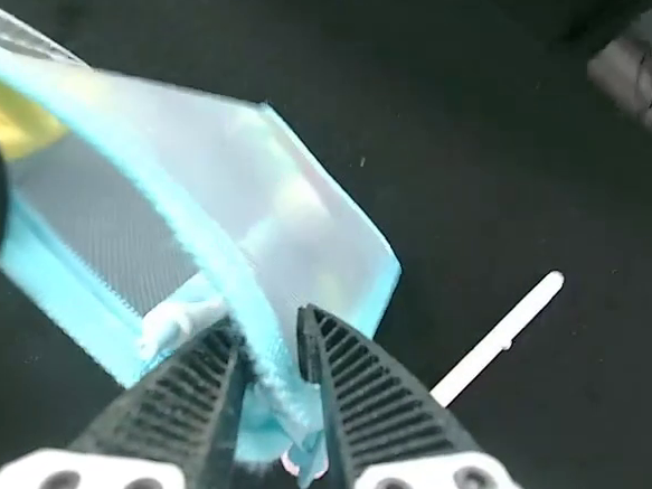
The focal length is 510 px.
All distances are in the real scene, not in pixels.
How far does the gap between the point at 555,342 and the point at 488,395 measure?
0.07 m

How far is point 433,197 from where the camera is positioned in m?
0.39

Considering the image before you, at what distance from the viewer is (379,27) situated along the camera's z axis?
1.411 ft

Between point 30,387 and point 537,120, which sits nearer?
point 30,387

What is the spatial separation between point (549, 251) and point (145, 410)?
0.37 metres

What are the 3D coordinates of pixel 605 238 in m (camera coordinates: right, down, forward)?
(0.220, -0.005, 0.408)

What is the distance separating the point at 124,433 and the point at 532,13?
19.89 inches

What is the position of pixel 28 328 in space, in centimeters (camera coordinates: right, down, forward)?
(-19.4, 5.5, 32.9)

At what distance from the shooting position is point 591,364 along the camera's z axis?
375mm

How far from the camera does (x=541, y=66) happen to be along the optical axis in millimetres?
450

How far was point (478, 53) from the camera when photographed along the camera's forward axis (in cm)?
44.1

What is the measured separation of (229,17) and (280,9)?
0.04m

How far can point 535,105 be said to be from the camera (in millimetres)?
436

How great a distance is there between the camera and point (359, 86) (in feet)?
1.35

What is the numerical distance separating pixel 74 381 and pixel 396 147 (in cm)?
28.3

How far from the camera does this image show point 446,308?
1.216 ft

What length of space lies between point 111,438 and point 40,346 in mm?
288

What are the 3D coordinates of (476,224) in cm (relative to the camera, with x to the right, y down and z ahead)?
(11.6, -1.6, 39.4)

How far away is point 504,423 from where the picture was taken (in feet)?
1.16
